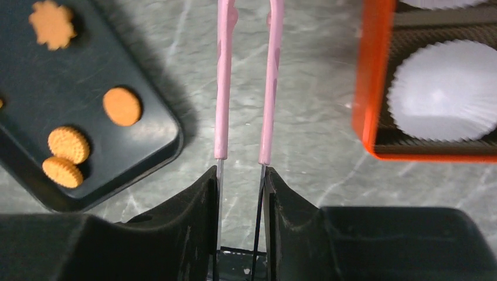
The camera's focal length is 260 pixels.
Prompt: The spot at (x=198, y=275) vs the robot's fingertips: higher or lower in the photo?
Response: In the photo, the spot at (x=198, y=275) appears lower than the robot's fingertips.

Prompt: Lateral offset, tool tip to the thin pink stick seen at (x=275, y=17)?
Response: That's 1.7 cm right.

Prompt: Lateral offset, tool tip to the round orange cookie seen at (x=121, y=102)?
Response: That's 13.8 cm left.

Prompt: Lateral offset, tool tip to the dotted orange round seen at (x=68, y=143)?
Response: That's 21.7 cm left.

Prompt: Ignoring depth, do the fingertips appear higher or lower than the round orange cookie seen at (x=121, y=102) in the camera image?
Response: In the camera image, the fingertips appear lower than the round orange cookie seen at (x=121, y=102).

